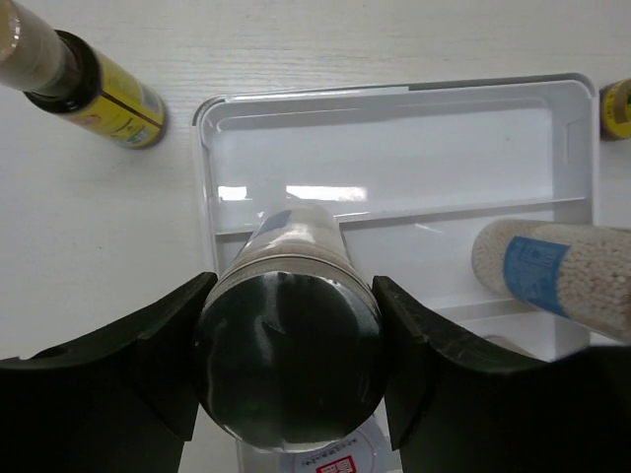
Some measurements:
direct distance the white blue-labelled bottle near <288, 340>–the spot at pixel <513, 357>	5 centimeters.
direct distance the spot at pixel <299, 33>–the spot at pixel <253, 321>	25 centimeters.
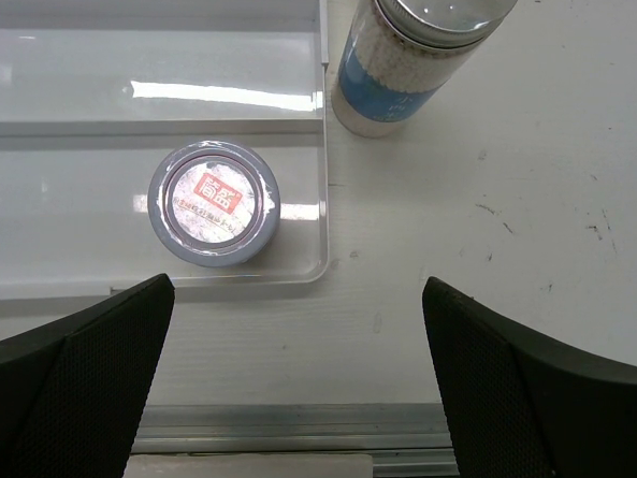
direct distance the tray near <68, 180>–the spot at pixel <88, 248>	5 centimeters.
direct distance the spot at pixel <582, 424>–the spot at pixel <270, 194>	16 centimeters.
